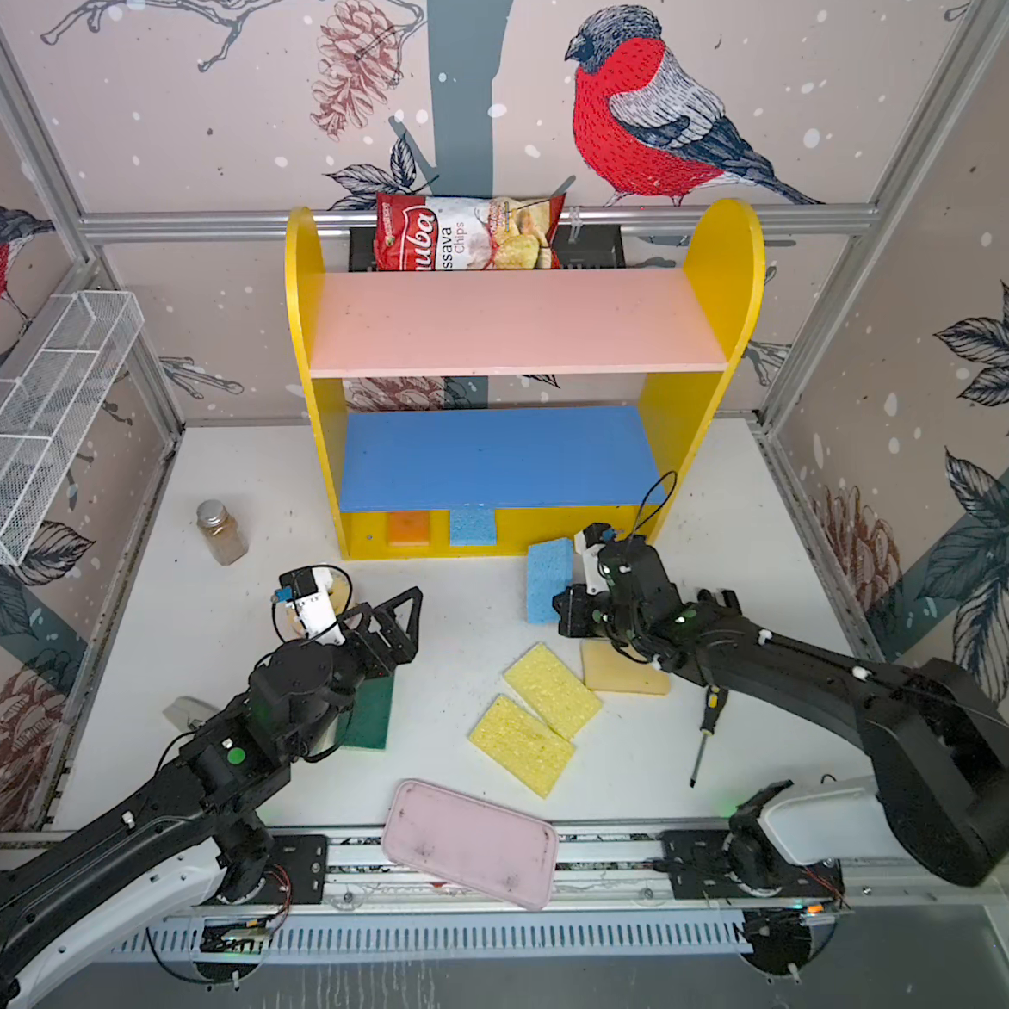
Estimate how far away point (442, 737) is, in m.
0.85
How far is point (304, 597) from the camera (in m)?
0.66
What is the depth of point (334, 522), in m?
0.95
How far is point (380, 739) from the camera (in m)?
0.83
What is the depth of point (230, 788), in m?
0.54
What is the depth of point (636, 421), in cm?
101.8
